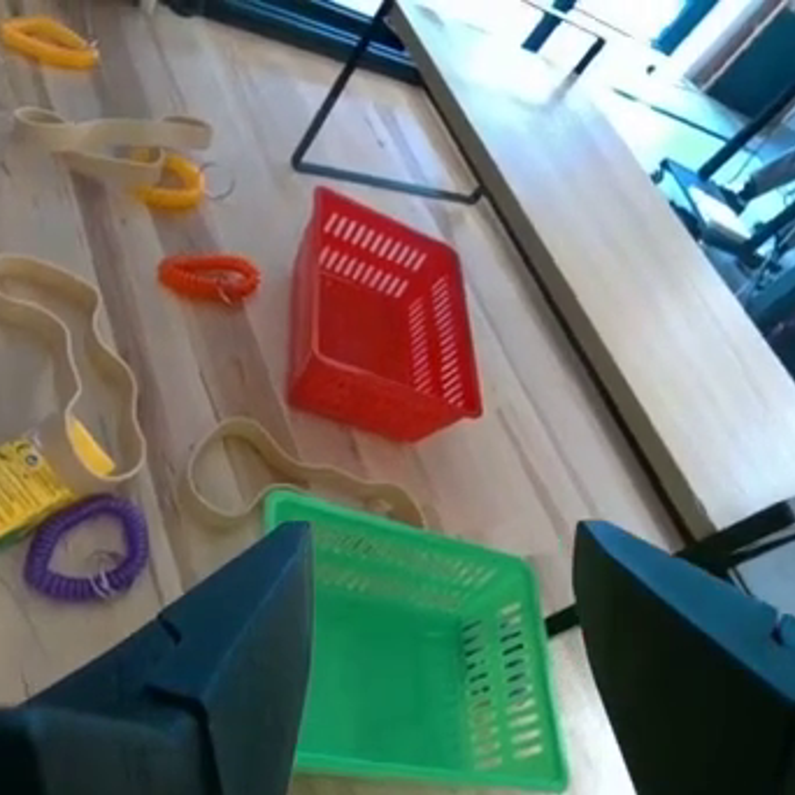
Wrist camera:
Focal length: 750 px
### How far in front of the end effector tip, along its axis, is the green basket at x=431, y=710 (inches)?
8.2 inches.

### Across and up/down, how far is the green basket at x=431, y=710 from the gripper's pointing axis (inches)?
Right 0.4 inches, then down 8.5 inches.

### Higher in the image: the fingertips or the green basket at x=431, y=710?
The fingertips.

